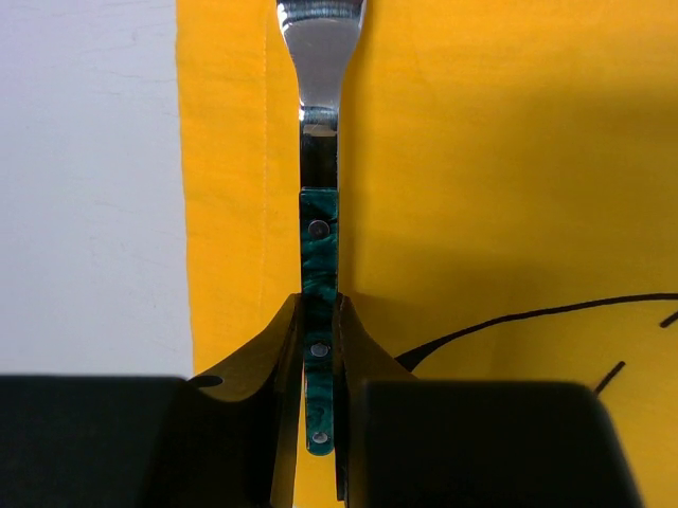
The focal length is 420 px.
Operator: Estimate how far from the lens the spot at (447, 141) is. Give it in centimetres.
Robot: approximately 12.0 centimetres
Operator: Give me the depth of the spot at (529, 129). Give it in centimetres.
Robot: approximately 10.9 centimetres
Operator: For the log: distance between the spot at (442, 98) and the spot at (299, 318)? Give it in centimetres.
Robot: approximately 7.6 centimetres
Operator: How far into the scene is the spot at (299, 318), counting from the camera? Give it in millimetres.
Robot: approximately 124 millimetres
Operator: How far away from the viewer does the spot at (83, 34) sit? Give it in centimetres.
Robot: approximately 19.0 centimetres
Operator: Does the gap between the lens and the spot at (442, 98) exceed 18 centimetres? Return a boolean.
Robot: false
